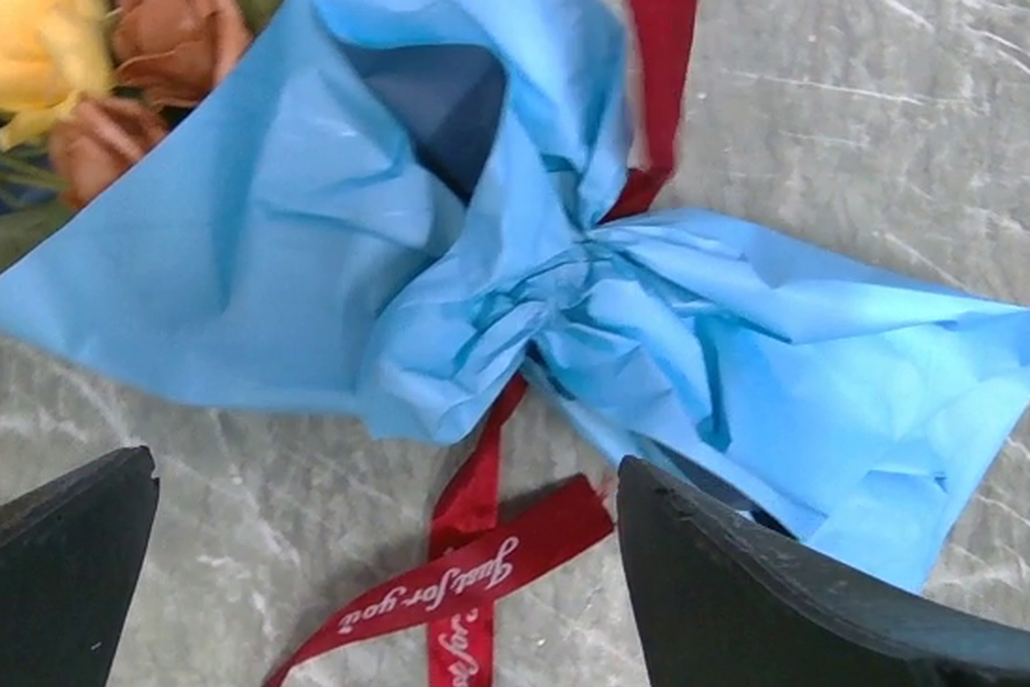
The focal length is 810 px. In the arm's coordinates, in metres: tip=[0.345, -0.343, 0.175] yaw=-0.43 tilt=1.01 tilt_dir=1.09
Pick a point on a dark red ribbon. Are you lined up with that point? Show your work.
Dark red ribbon: at (491, 558)
Spot straight below the gripper: (367, 472)
Gap right in the picture ≈ 0.045 m
Gap up in the picture ≈ -0.031 m
Picture right, in the arm's axes = (cos(yaw), sin(yaw)) = (cos(-0.43), sin(-0.43)) = (0.909, -0.417)
Picture up, in the arm's axes = (-sin(yaw), cos(yaw)) = (0.417, 0.909)
Move = gap right × picture right + gap up × picture up = 0.045 × (0.909, -0.417) + (-0.031) × (0.417, 0.909) = (0.028, -0.047) m
New position = tip + move = (0.345, -0.343) + (0.028, -0.047) = (0.373, -0.390) m
Length of the move = √(0.028² + (-0.047)²) = 0.055 m
Lined up (within 0.02 m)? 0.055 ≥ 0.02, so no
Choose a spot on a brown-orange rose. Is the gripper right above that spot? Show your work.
Brown-orange rose: at (105, 137)
Spot straight below the gripper: (367, 472)
Gap right in the picture ≈ -0.078 m
Gap up in the picture ≈ 0.095 m
Picture right, in the arm's axes = (cos(yaw), sin(yaw)) = (cos(-0.43), sin(-0.43)) = (0.909, -0.417)
Picture up, in the arm's axes = (-sin(yaw), cos(yaw)) = (0.417, 0.909)
Move = gap right × picture right + gap up × picture up = -0.078 × (0.909, -0.417) + 0.095 × (0.417, 0.909) = (-0.031, 0.119) m
New position = tip + move = (0.345, -0.343) + (-0.031, 0.119) = (0.314, -0.224) m
Length of the move = √((-0.031)² + 0.119²) = 0.123 m
Lined up (within 0.02 m)? 0.123 ≥ 0.02, so no
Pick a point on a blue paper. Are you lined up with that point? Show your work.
Blue paper: at (281, 277)
Spot straight below the gripper: (367, 472)
Gap right in the picture ≈ -0.031 m
Gap up in the picture ≈ 0.065 m
Picture right, in the arm's axes = (cos(yaw), sin(yaw)) = (cos(-0.43), sin(-0.43)) = (0.909, -0.417)
Picture up, in the arm's axes = (-sin(yaw), cos(yaw)) = (0.417, 0.909)
Move = gap right × picture right + gap up × picture up = -0.031 × (0.909, -0.417) + 0.065 × (0.417, 0.909) = (-0.001, 0.072) m
New position = tip + move = (0.345, -0.343) + (-0.001, 0.072) = (0.344, -0.271) m
Length of the move = √((-0.001)² + 0.072²) = 0.072 m
Lined up (within 0.02 m)? 0.072 ≥ 0.02, so no
